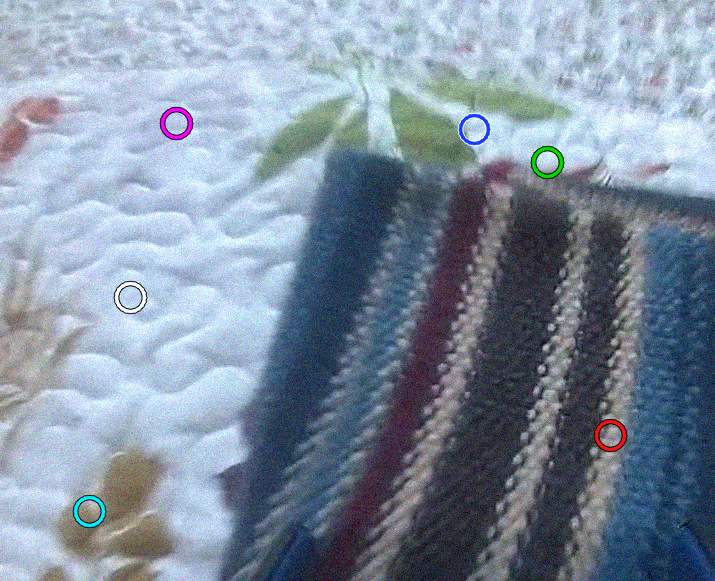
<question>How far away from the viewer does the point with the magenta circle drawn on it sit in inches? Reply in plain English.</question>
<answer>10.4 in or so.</answer>
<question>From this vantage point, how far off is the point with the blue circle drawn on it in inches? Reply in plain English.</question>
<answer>9.6 in or so.</answer>
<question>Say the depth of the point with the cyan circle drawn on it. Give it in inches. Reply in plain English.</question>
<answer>Looks like 6.6 in.</answer>
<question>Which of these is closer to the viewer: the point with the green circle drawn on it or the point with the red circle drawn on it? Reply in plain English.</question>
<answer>The point with the red circle drawn on it is nearer.</answer>
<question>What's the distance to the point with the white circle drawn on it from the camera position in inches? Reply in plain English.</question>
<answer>The depth is 8.3 in.</answer>
